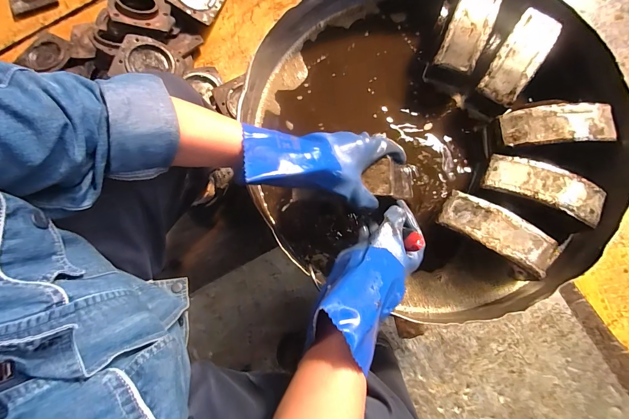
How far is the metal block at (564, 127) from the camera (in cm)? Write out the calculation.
Opposite edges: (499, 126), (613, 120)
Physical size ≈ 17.6 cm
Size in pixels = √((613 − 499)² + (126 − 120)²) = 114 px
Focal length ≈ 310 px
Depth = focal length × physical size ÷ size in pixels = 310 × 17.6 ÷ 114 = 47.9 cm
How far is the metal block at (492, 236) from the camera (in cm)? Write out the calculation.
Opposite edges: (446, 200), (552, 264)
Physical size ≈ 18.1 cm
Size in pixels = √((552 − 446)² + (264 − 200)²) = 124 px
Depth = focal length × physical size ÷ size in pixels = 310 × 18.1 ÷ 124 = 45.2 cm
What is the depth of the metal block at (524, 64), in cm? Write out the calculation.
Opposite edges: (548, 15), (491, 100)
Physical size ≈ 16.4 cm
Size in pixels = √((548 − 491)² + (100 − 15)²) = 102 px
Depth = focal length × physical size ÷ size in pixels = 310 × 16.4 ÷ 102 = 49.8 cm
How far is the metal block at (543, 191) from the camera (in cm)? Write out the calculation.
Opposite edges: (487, 165), (603, 207)
Physical size ≈ 18.3 cm
Size in pixels = √((603 − 487)² + (207 − 165)²) = 123 px
Depth = focal length × physical size ÷ size in pixels = 310 × 18.3 ÷ 123 = 46.1 cm
